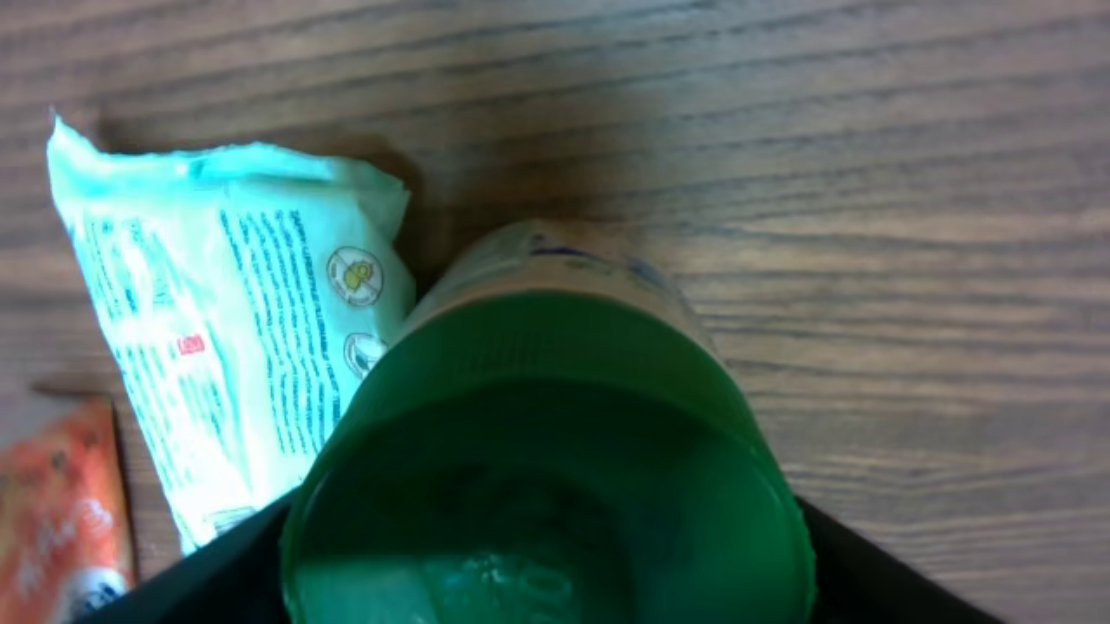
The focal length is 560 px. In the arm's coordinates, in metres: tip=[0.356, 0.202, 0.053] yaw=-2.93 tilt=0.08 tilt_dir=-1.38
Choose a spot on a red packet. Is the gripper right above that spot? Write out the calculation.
Red packet: pixel (66, 560)
Where the gripper would land: (550, 364)
Gap right in the picture ~ -0.132 m
Gap up in the picture ~ -0.053 m
Picture right, in the arm's axes = (cos(yaw), sin(yaw)) = (cos(-2.93), sin(-2.93)) = (-0.978, -0.210)
Picture up, in the arm's axes = (-sin(yaw), cos(yaw)) = (0.210, -0.978)
Move = gap right * picture right + gap up * picture up = -0.132 * (-0.978, -0.210) + (-0.053) * (0.210, -0.978) = (0.118, 0.080) m
New position = tip + move = (0.356, 0.202) + (0.118, 0.080) = (0.474, 0.282) m
Distance to move = sqrt(0.118**2 + 0.080**2) = 0.143 m
Lined up (within 0.02 m)? 0.143 >= 0.02, so no
